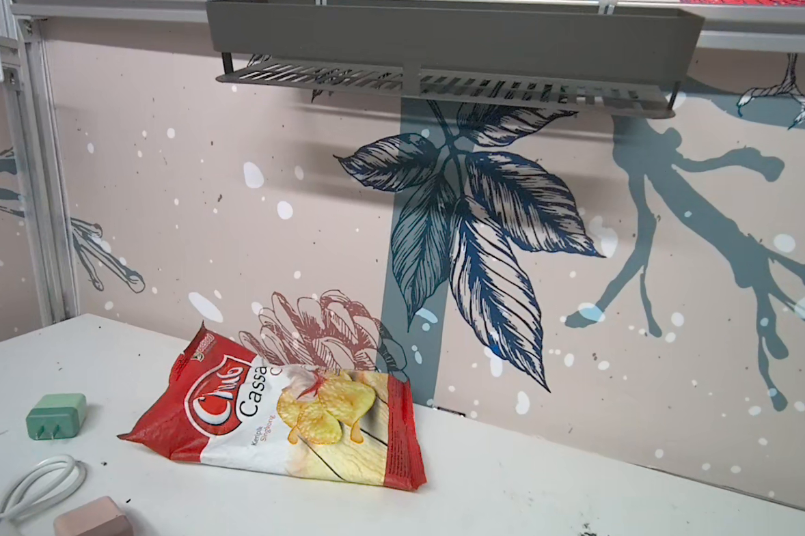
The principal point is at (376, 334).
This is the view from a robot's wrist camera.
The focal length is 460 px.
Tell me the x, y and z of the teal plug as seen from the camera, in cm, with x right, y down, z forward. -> -32.1, 7.7, 45.6
